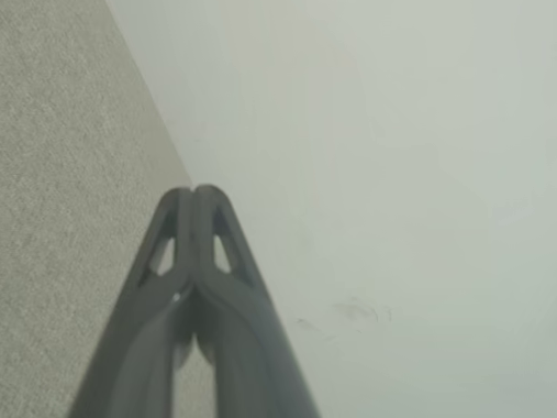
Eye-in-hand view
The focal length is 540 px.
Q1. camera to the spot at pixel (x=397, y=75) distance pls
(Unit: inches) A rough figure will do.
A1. 26

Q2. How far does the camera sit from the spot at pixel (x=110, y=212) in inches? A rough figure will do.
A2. 12

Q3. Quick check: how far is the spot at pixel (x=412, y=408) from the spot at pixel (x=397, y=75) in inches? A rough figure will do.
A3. 29

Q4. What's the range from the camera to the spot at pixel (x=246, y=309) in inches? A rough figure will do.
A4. 3

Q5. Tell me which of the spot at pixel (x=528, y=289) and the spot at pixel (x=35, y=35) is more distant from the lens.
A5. spot at pixel (x=528, y=289)

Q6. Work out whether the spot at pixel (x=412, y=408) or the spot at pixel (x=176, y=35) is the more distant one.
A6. spot at pixel (x=412, y=408)

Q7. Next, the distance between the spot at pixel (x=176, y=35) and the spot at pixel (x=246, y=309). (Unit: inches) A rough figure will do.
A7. 23

